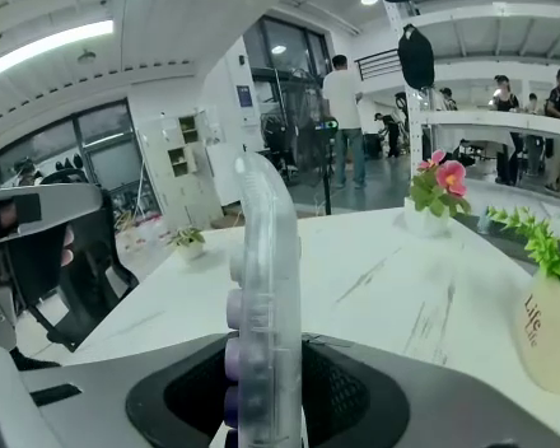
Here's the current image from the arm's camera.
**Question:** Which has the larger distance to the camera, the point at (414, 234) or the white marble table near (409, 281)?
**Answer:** the point at (414, 234)

